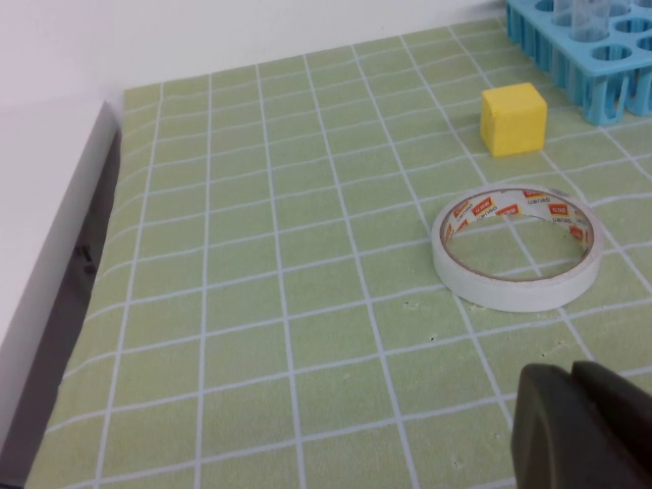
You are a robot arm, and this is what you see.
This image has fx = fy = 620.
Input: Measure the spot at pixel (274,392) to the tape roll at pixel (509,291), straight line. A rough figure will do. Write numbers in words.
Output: Fourteen centimetres.
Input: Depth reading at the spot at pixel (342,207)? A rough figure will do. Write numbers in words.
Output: Forty-four centimetres.
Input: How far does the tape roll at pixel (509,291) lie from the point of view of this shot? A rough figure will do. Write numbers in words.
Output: Thirty-three centimetres.
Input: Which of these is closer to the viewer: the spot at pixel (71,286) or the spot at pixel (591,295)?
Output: The spot at pixel (591,295).
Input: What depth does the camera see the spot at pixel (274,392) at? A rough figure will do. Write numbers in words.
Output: Thirty-two centimetres.
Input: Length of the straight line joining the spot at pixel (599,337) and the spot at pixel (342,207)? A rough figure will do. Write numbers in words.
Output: Nineteen centimetres.
